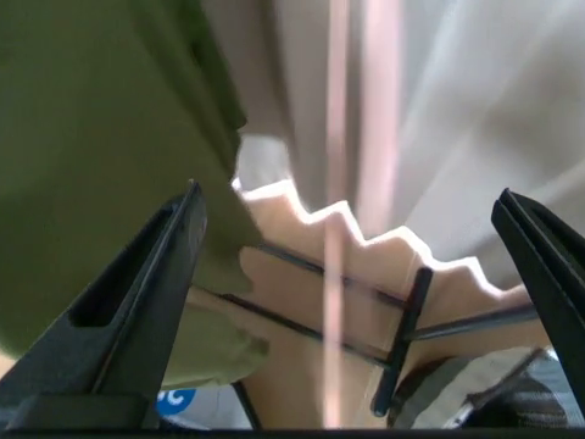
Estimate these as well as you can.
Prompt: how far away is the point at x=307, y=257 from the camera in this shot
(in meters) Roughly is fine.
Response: approximately 1.07 m

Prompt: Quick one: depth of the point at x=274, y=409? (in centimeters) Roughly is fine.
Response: approximately 97 cm

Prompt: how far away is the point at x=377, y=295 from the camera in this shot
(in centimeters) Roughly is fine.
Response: approximately 102 cm

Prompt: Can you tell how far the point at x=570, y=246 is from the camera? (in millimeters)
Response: approximately 99 mm

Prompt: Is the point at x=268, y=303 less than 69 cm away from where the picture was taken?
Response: no

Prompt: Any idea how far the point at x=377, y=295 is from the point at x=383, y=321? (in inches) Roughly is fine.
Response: approximately 3 in

